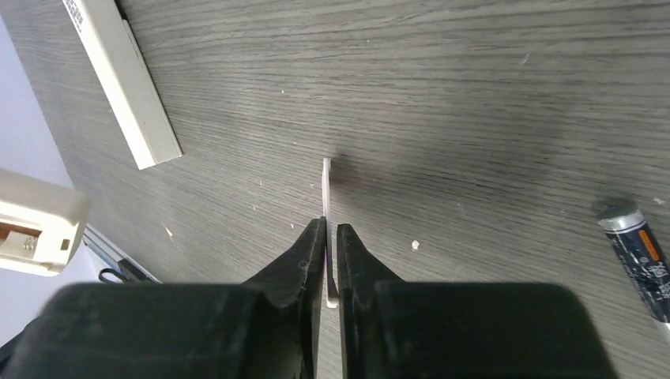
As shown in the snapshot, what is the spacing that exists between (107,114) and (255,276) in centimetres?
32.8

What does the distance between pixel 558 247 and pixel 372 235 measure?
7.7cm

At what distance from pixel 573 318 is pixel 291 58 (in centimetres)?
15.1

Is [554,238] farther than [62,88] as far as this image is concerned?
No

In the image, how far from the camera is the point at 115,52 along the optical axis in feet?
0.749

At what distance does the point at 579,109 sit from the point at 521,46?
0.024 meters

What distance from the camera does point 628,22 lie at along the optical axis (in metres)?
0.084

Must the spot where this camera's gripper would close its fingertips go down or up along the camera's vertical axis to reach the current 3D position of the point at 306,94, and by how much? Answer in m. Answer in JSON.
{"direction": "up", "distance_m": 0.062}

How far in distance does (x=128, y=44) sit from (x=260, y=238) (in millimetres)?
162

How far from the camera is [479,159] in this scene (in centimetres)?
11.9

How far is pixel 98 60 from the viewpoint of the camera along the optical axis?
23.3cm

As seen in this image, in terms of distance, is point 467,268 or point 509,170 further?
point 467,268

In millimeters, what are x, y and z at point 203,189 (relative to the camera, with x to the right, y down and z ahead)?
(-102, -1, 260)

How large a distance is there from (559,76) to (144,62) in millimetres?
255

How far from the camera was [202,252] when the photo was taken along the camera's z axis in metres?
0.306

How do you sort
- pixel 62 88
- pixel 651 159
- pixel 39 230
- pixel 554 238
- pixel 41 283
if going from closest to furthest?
pixel 651 159 → pixel 554 238 → pixel 39 230 → pixel 62 88 → pixel 41 283

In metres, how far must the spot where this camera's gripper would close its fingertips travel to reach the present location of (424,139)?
0.055

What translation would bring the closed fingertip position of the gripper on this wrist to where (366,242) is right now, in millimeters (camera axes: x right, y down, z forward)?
(13, 0, -36)

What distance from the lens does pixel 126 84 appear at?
0.232 m

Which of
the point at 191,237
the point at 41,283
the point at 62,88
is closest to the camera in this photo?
the point at 191,237

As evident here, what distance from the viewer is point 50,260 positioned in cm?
14.3

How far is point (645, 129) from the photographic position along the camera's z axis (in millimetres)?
89

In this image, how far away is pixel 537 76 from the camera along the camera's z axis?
3.94 inches

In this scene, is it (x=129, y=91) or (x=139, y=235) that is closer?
(x=129, y=91)

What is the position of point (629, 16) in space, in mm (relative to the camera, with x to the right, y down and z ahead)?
(72, -43, 84)

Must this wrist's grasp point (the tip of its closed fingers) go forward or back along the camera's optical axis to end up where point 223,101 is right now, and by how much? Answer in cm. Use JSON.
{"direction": "forward", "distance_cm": 5.3}

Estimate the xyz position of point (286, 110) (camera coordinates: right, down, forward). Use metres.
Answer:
(-0.025, -0.040, 0.172)
